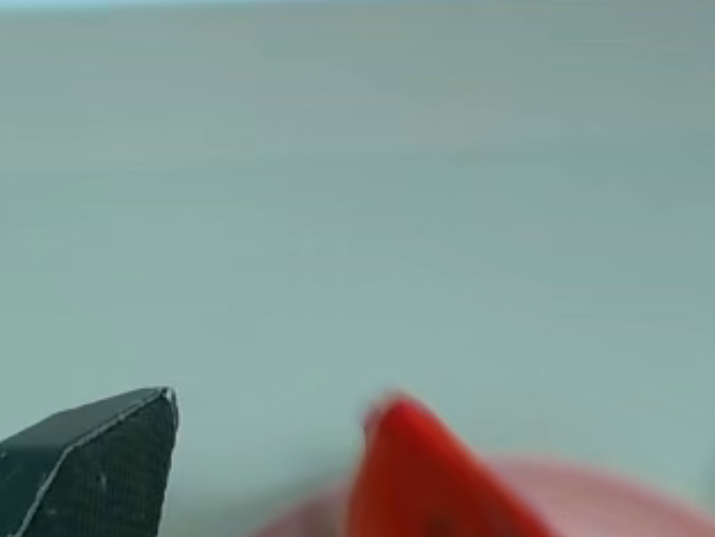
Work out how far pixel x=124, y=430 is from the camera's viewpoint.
8.9 cm
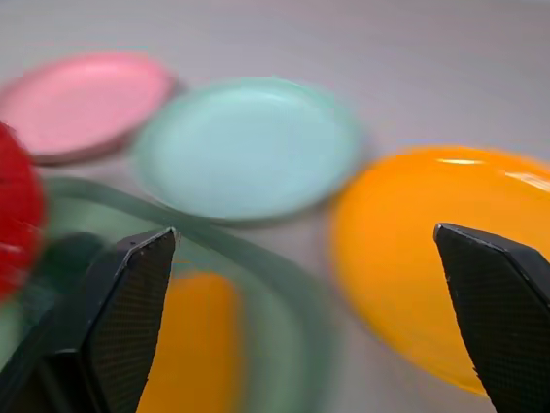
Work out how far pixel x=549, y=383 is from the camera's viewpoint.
6.2 cm
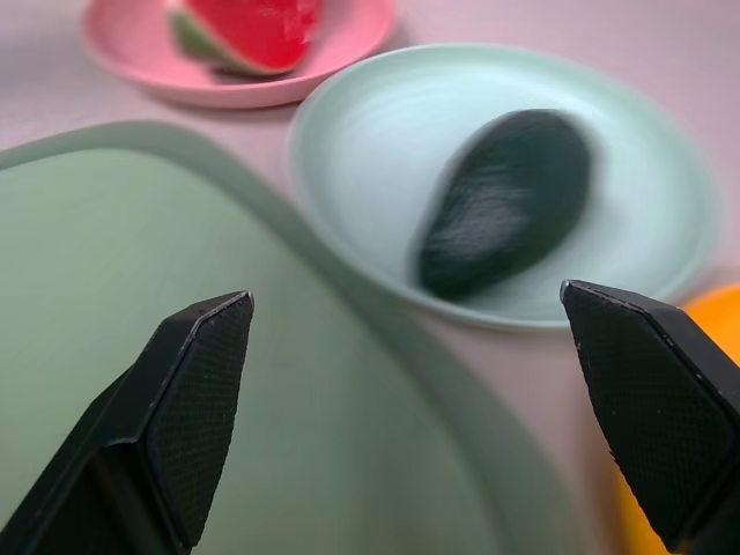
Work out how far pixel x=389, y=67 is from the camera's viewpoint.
25.4 cm
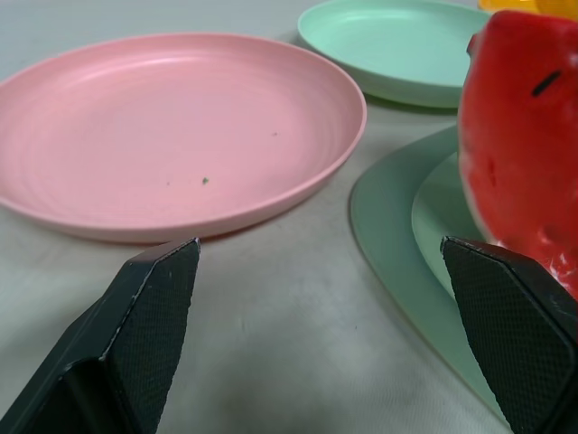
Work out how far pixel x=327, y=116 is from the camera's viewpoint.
21.7 cm
